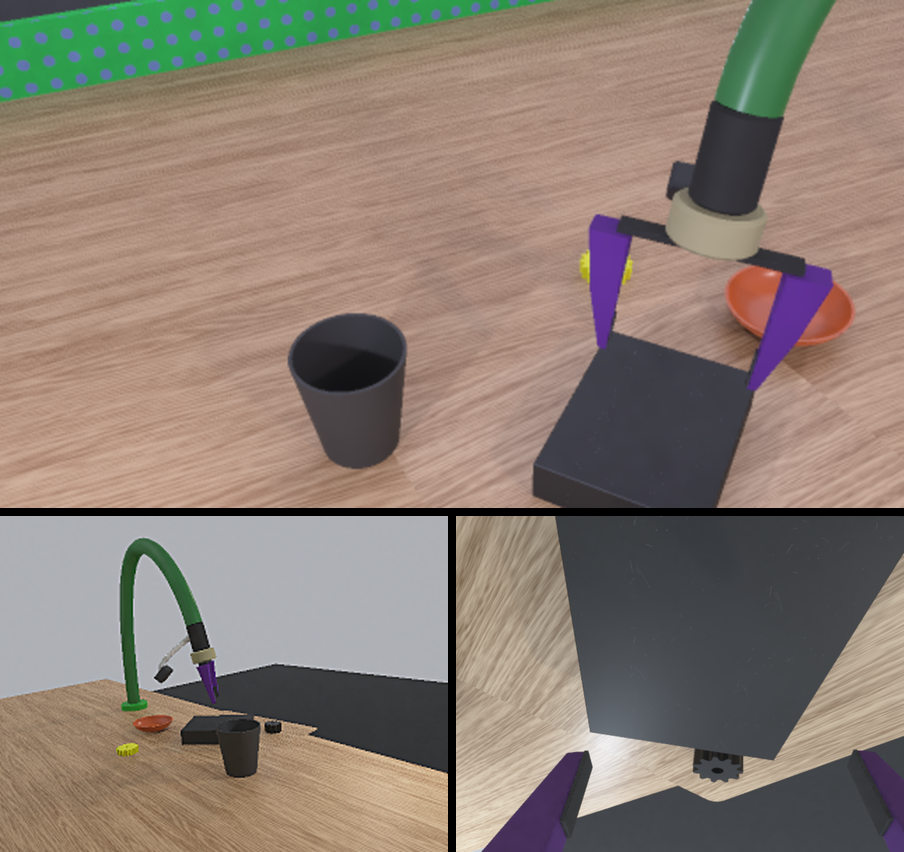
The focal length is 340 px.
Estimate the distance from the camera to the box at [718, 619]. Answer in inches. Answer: 5.9 in
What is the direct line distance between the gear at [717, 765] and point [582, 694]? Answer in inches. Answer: 4.8 in
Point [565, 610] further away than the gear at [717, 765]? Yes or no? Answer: No
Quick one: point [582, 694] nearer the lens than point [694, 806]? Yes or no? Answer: Yes
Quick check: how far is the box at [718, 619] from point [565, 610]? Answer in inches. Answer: 4.1 in
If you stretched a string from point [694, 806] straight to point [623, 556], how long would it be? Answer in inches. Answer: 103.9 in
